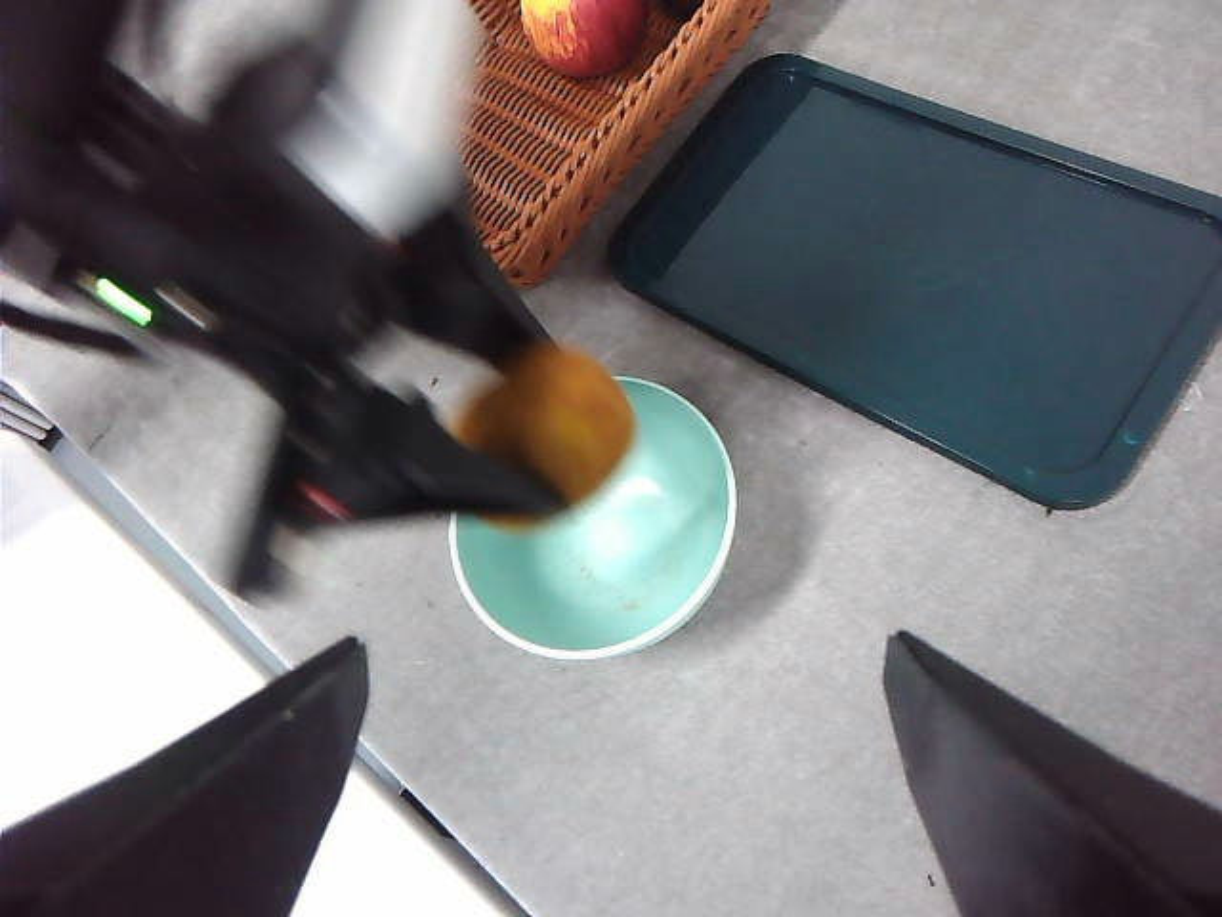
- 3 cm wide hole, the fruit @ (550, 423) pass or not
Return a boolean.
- false
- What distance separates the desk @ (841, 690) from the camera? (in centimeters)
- 34.6 cm
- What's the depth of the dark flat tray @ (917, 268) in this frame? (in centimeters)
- 40.8 cm
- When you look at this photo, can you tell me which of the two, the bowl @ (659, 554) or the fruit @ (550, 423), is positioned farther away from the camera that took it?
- the bowl
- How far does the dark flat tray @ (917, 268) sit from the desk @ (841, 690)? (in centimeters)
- 20.0 cm
